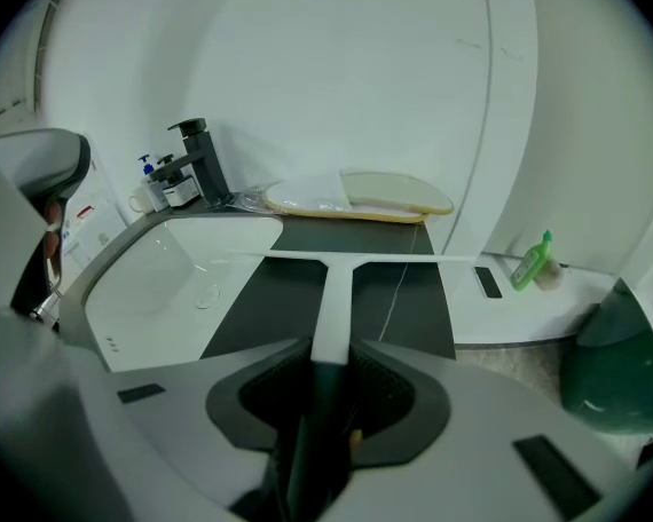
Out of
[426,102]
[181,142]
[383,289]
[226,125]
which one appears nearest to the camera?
[383,289]

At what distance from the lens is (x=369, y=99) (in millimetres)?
198

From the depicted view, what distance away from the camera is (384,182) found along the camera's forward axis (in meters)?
0.243

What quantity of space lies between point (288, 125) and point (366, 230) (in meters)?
0.239

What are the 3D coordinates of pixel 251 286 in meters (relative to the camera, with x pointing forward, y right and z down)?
(0.162, -0.074, 0.026)

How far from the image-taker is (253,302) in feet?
0.497

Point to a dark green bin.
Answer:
(612, 370)

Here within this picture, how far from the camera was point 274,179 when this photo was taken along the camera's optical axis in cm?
33.5

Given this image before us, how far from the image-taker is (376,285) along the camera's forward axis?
0.146m

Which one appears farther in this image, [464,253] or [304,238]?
[464,253]

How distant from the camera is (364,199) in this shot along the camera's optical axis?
0.213 meters

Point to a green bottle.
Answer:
(533, 260)

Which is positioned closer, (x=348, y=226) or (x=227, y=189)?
(x=348, y=226)

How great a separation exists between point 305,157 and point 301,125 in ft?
0.192

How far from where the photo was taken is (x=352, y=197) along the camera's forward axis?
0.218m

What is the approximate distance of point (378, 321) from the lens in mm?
138

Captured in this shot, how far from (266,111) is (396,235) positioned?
0.311m

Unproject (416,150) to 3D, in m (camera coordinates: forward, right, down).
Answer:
(0.235, 0.150, -0.182)

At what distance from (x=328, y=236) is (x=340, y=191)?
0.081m
